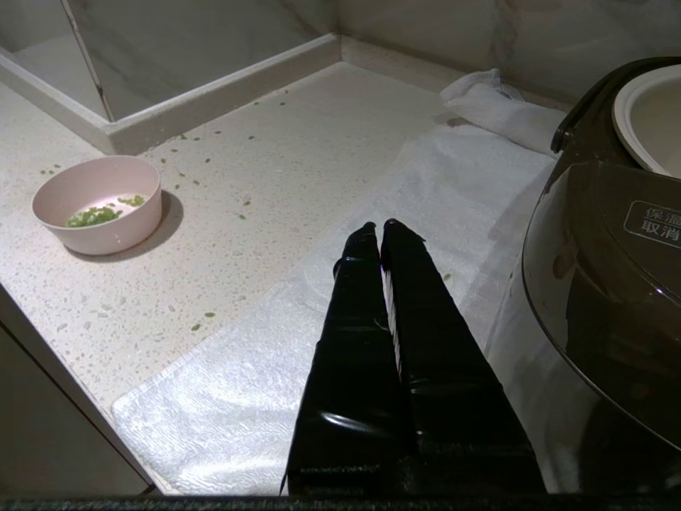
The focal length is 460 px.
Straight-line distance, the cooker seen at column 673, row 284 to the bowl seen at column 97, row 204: 52.3 centimetres.
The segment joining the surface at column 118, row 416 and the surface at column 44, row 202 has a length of 25.8 centimetres.
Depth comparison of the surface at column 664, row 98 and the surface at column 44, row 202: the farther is the surface at column 44, row 202.
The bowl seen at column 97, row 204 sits 50.3 centimetres from the camera.
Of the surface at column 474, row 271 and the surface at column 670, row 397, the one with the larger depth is the surface at column 474, row 271.
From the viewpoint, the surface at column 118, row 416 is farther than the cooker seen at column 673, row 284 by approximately 17.2 centimetres.
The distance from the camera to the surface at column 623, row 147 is 29.2 centimetres.
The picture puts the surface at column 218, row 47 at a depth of 61.5 centimetres.
